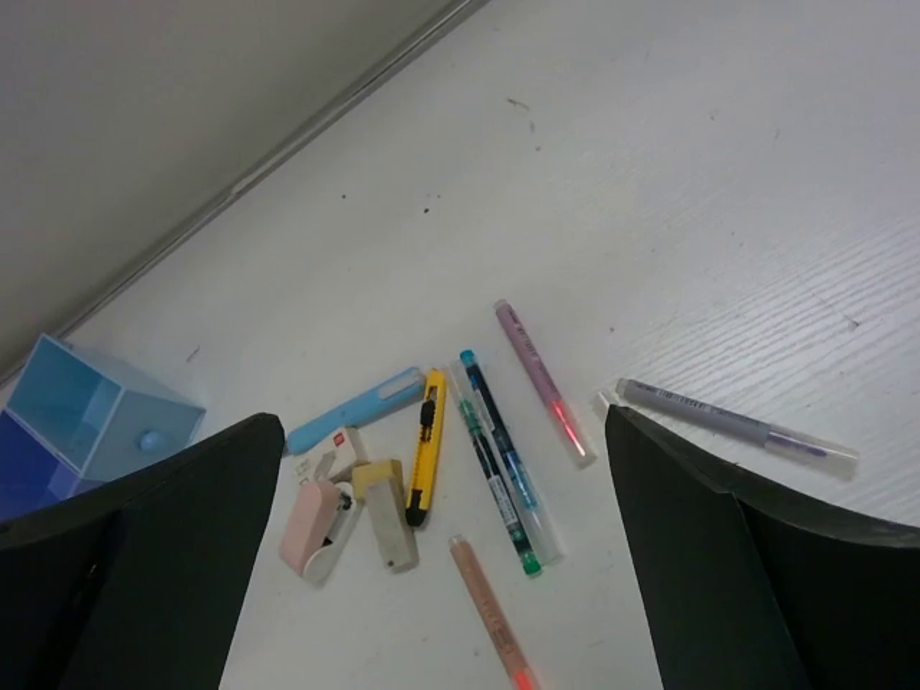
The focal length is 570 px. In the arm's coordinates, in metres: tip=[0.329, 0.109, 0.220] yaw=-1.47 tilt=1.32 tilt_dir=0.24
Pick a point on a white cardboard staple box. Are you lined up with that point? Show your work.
White cardboard staple box: at (331, 460)
Where the gripper would land if lowered straight down: (627, 509)
Error right in the image: about -0.194 m
Error up in the image: about 0.045 m
Image right, in the arm's axes = (cos(yaw), sin(yaw)) = (cos(-1.47), sin(-1.47)) = (0.101, -0.995)
Image up, in the arm's axes = (-sin(yaw), cos(yaw)) = (0.995, 0.101)
Move = error right * image right + error up * image up = -0.194 * (0.101, -0.995) + 0.045 * (0.995, 0.101) = (0.025, 0.198) m
Target = tip + move = (0.329, 0.109) + (0.025, 0.198) = (0.354, 0.307) m
Distance to move = sqrt(0.025^2 + 0.198^2) = 0.200 m
Lined up (within 0.02 m)? 0.200 >= 0.02, so no
